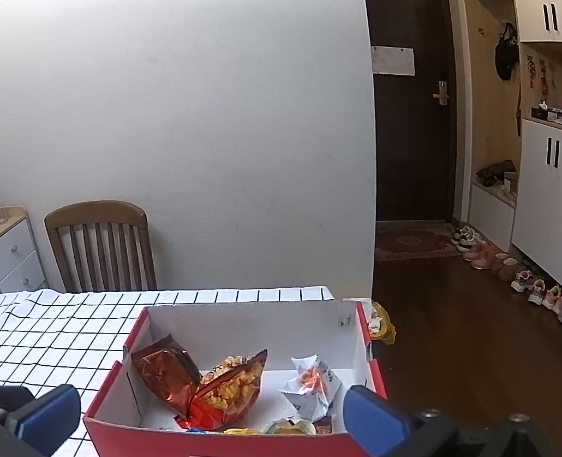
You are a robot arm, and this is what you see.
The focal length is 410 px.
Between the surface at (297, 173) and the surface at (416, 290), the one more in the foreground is the surface at (297, 173).
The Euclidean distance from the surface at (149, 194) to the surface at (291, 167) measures 0.49m.
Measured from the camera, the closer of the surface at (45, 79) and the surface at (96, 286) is the surface at (45, 79).
